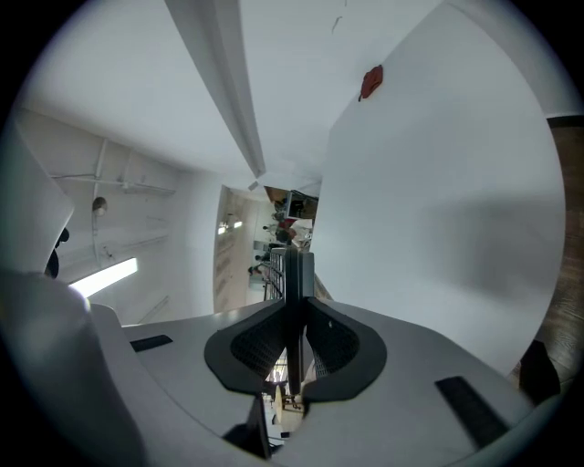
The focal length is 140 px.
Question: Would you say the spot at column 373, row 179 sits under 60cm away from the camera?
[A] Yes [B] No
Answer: [A] Yes

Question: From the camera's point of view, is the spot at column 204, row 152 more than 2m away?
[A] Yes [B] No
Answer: [B] No

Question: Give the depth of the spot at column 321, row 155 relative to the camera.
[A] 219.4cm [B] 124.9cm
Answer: [B] 124.9cm

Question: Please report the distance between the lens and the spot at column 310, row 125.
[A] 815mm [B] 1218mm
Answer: [A] 815mm

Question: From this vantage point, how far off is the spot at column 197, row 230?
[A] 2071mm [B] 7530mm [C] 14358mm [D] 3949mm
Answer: [A] 2071mm

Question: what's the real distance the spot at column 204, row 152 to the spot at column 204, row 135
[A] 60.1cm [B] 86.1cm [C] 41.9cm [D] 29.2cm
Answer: [C] 41.9cm

